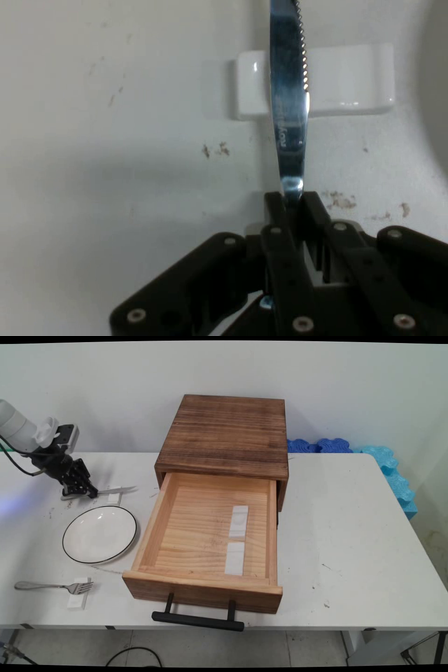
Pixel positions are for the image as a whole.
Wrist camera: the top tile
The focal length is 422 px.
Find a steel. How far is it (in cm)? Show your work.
Pixel: (288, 132)
Edge pixels: (271, 104), (309, 103)
Apparent size = √((309 − 271)² + (104 − 103)²) = 38 px
Real size ≈ 1.8 cm
Distance = focal length × real size ÷ apparent size = 422 × 1.8 ÷ 38 = 20.0 cm
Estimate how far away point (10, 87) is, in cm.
22.9
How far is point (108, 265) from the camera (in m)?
0.223
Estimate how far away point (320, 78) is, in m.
0.198
